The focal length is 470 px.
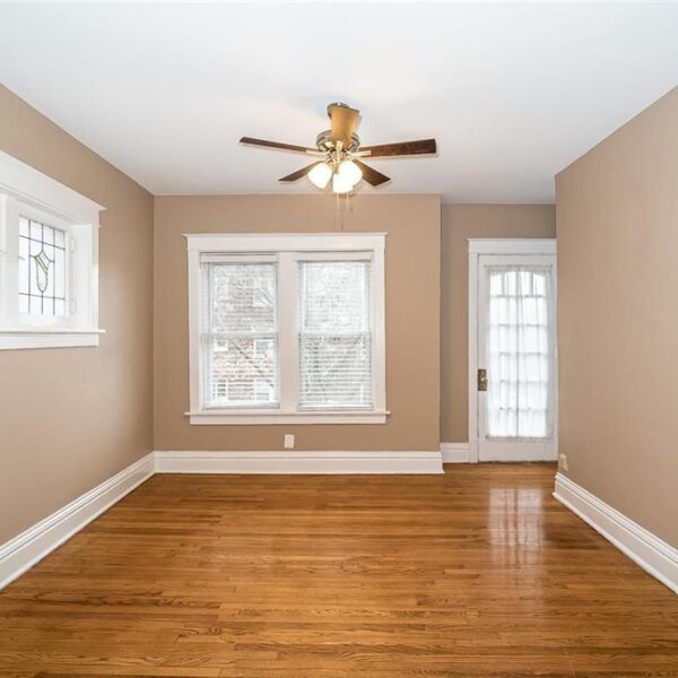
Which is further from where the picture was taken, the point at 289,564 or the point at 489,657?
the point at 289,564

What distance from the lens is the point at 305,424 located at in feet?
14.8

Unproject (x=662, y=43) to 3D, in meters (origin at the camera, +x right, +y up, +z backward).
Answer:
(1.50, 1.37, -2.15)

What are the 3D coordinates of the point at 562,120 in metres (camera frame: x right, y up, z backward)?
(1.42, 1.39, -2.95)

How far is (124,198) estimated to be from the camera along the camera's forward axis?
396 centimetres

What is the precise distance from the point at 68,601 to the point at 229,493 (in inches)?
64.7

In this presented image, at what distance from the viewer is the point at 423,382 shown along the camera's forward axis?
178 inches

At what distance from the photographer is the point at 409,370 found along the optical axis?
178 inches

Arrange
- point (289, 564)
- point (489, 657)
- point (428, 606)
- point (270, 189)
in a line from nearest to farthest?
point (489, 657) → point (428, 606) → point (289, 564) → point (270, 189)

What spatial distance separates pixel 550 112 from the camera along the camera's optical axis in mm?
2850

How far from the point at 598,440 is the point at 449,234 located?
2495 millimetres

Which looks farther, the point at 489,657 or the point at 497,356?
the point at 497,356

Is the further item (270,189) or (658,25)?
(270,189)

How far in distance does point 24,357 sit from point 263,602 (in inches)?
76.6

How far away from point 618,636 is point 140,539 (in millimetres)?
2766

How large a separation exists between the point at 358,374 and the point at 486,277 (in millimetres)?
1702

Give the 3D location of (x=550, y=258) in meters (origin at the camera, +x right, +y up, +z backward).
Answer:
(2.21, 0.84, -4.85)

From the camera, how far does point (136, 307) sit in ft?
13.8

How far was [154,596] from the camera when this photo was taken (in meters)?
2.42

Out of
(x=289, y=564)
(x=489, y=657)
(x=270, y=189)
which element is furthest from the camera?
(x=270, y=189)

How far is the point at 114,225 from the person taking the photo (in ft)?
12.5

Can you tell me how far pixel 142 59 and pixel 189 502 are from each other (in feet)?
10.1

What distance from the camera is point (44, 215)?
302 cm
